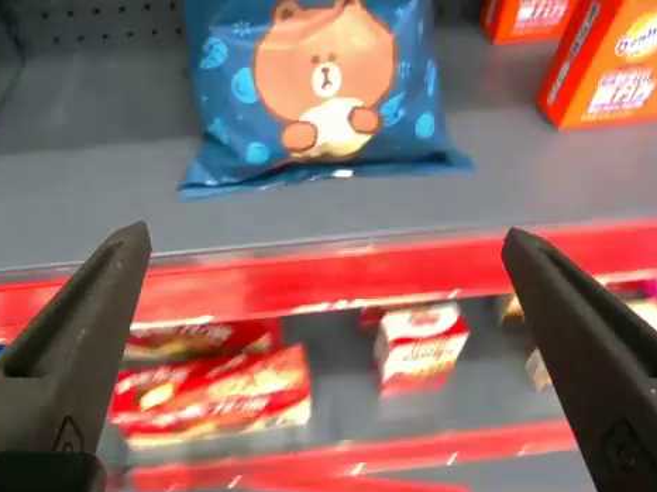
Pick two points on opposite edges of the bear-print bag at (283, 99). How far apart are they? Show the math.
True size ≈ 15.8 cm
Edge pixels: (196, 99), (440, 99)
Size in the image = 440 - 196 = 244 px
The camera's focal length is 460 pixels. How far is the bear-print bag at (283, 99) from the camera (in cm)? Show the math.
Depth = focal length * true size / size in the image = 460 * 15.8 / 244 = 29.8 cm
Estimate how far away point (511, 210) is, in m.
0.301
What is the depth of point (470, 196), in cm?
31.2
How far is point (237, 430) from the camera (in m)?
0.592
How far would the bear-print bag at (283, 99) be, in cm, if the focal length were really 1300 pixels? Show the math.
Depth = focal length * true size / size in the image = 1300 * 15.8 / 244 = 84.2 cm
